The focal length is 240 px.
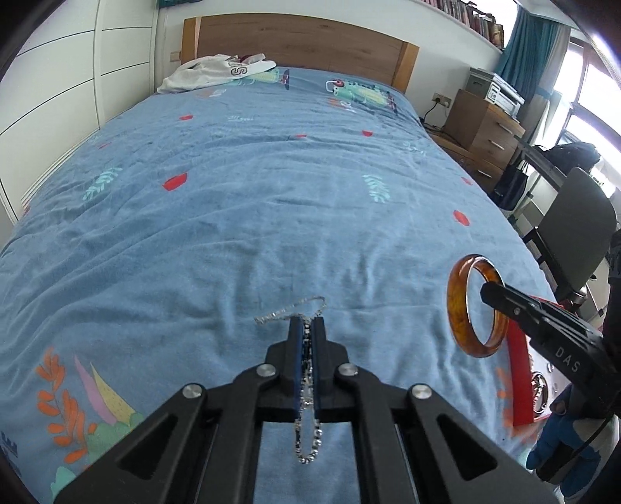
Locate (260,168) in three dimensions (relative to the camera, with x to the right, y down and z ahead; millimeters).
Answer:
(-79, -158, 378)

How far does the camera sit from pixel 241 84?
86.5 centimetres

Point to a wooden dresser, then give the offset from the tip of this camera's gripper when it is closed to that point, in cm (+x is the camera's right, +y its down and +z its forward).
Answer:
(481,131), offset (119.3, -92.2, 99.1)

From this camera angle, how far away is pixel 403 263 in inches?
11.67

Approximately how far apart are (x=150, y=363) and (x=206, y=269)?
0.380 ft

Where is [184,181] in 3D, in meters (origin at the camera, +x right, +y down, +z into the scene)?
(-0.194, -0.126, 0.324)

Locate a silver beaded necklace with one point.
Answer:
(308, 438)

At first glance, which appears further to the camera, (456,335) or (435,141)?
(435,141)

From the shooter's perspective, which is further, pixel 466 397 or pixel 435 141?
pixel 435 141

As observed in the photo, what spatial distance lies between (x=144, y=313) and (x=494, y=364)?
0.410 metres

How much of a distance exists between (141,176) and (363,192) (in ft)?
1.294

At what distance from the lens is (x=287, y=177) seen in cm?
37.3

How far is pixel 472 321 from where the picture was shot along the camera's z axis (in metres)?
0.256

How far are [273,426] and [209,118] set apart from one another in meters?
0.703

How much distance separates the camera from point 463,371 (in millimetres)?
204

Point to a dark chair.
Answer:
(574, 232)

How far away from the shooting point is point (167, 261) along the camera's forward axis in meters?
0.235

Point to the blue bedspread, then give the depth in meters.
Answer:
(271, 216), 0.302 meters

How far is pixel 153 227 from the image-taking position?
25.6 centimetres

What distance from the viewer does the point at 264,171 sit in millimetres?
373

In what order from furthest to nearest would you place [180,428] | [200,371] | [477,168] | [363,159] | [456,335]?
[477,168], [363,159], [200,371], [456,335], [180,428]
